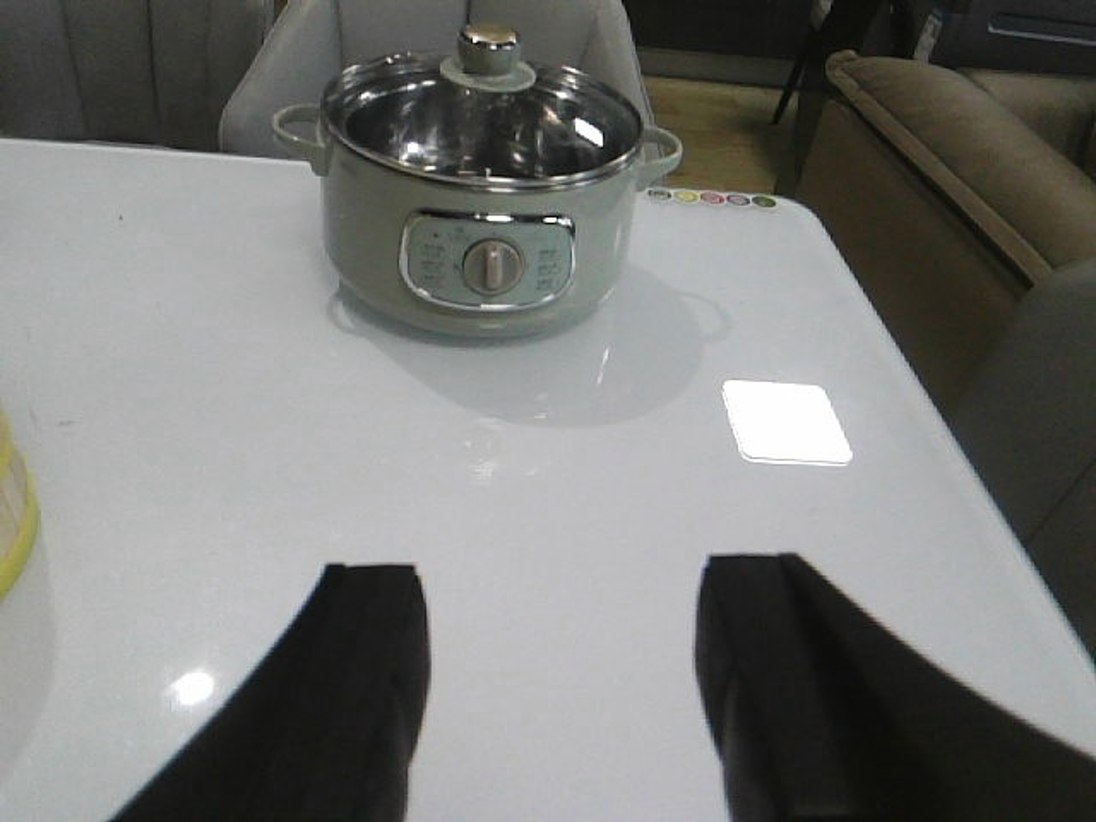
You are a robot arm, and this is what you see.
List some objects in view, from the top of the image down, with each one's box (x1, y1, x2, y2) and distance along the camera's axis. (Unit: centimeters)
- gray chair: [221, 0, 652, 158], 91.6 cm
- gray chair: [0, 0, 274, 151], 138.9 cm
- gray electric cooking pot: [272, 24, 682, 337], 55.3 cm
- brown sofa: [795, 51, 1096, 654], 125.1 cm
- gray chair: [949, 259, 1096, 658], 84.5 cm
- white square: [723, 380, 853, 466], 62.0 cm

